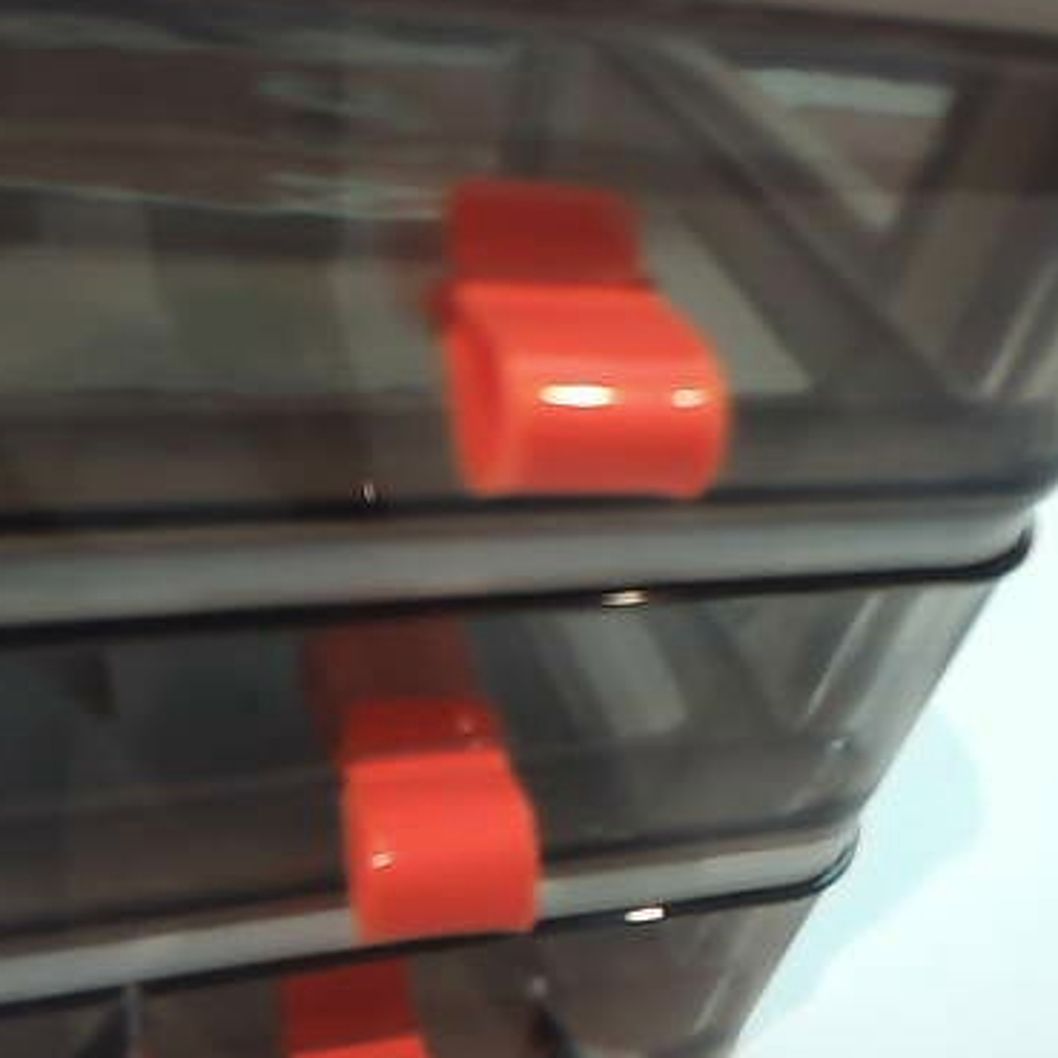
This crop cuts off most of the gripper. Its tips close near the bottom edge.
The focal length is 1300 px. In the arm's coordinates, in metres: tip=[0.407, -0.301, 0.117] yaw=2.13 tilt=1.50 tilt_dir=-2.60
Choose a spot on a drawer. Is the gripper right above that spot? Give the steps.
Drawer: at (385, 503)
Where the gripper would land: below the picture
Gap right in the picture: about -0.002 m
Gap up in the picture: about 0.033 m
Picture right, in the arm's axes = (cos(yaw), sin(yaw)) = (cos(2.13), sin(2.13)) = (-0.531, 0.848)
Picture up, in the arm's axes = (-sin(yaw), cos(yaw)) = (-0.848, -0.531)
Move = gap right * picture right + gap up * picture up = -0.002 * (-0.531, 0.848) + 0.033 * (-0.848, -0.531) = (-0.027, -0.019) m
Target = tip + move = (0.407, -0.301) + (-0.027, -0.019) = (0.380, -0.320) m
Distance to move = sqrt((-0.027)^2 + (-0.019)^2) = 0.033 m
Lined up (within 0.02 m)? 0.033 >= 0.02, so no
